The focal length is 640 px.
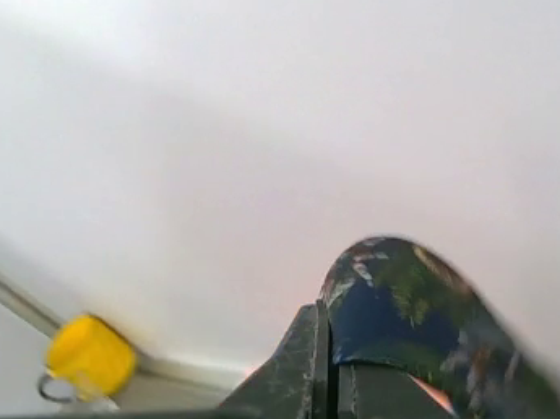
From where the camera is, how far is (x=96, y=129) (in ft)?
1.53

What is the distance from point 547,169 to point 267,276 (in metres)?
0.29

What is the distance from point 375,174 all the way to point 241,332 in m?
0.36

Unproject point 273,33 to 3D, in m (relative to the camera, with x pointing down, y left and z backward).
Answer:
(-0.082, 0.002, -0.305)

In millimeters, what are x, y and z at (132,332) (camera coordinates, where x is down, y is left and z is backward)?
(167, 198, -878)

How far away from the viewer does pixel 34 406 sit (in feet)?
3.21

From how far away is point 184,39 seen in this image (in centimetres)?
34.2

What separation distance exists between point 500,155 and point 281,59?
4.54 inches

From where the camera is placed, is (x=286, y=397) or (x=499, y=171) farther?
(x=499, y=171)

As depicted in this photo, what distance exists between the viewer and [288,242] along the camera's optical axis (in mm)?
464

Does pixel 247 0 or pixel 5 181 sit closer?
pixel 247 0

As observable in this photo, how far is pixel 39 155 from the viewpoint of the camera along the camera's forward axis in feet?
1.81

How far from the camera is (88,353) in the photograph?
857 mm

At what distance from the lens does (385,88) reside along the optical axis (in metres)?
0.30

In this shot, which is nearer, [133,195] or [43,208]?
[133,195]

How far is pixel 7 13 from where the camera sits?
0.41 metres

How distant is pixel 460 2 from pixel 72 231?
518mm
